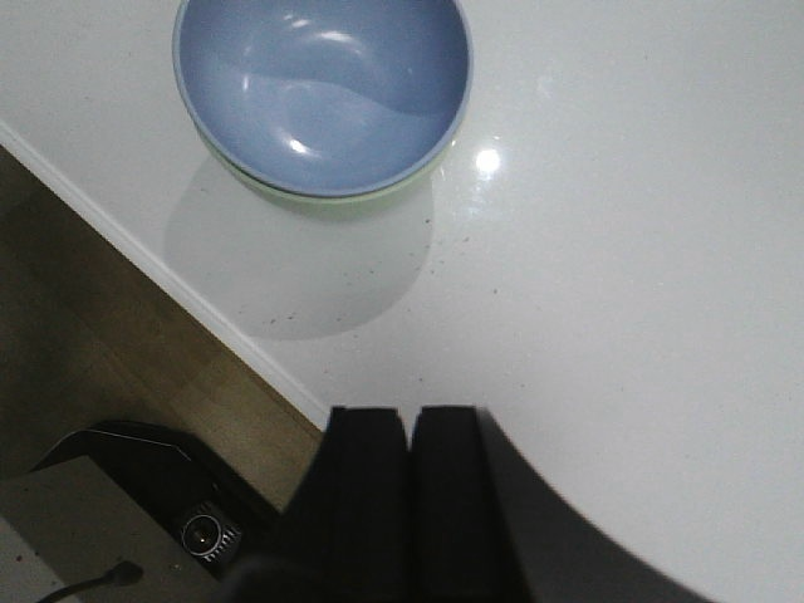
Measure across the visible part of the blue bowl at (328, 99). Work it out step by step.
Real size ≈ 12.6 cm
Opposite edges: (184, 99), (465, 99)
Apparent size = 465 - 184 = 281 px
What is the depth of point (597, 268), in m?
0.333
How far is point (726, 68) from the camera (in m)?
0.384
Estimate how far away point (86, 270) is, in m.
1.125
